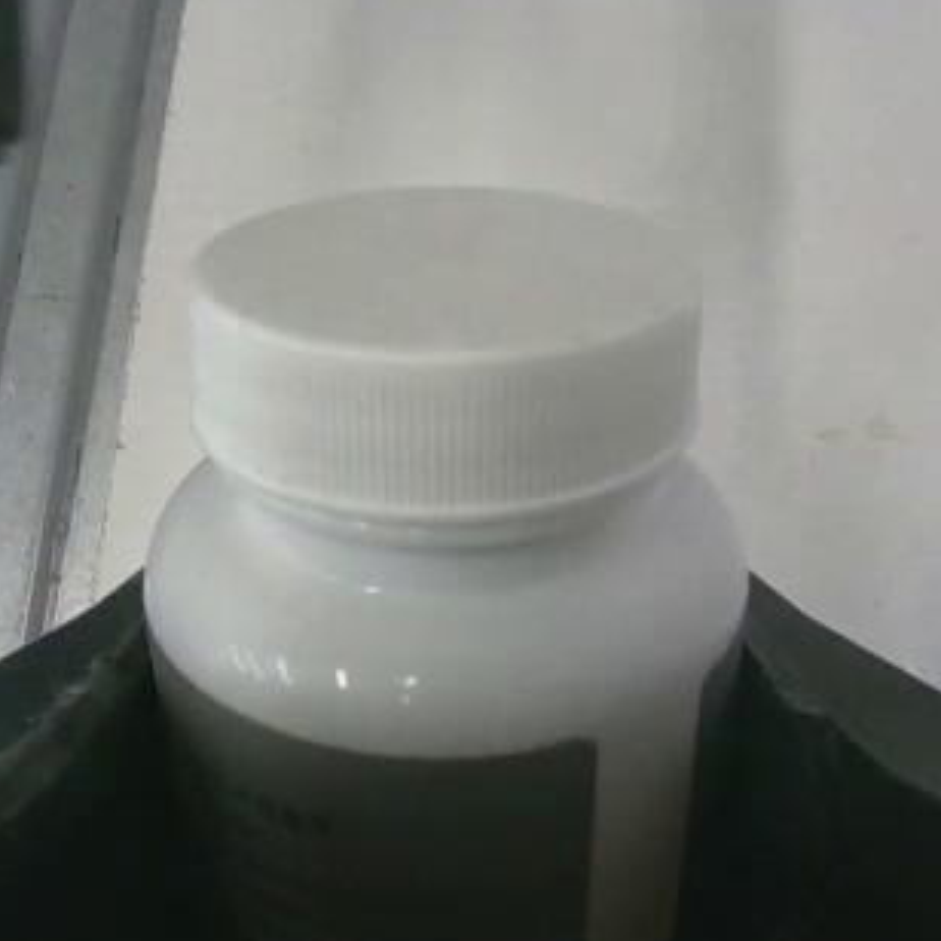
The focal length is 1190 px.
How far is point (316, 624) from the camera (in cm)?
8.4
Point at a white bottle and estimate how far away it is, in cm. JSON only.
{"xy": [447, 566], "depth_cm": 8.2}
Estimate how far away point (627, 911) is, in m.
0.096
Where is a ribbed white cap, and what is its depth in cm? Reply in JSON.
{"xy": [413, 355], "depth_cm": 7.4}
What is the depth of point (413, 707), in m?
0.081
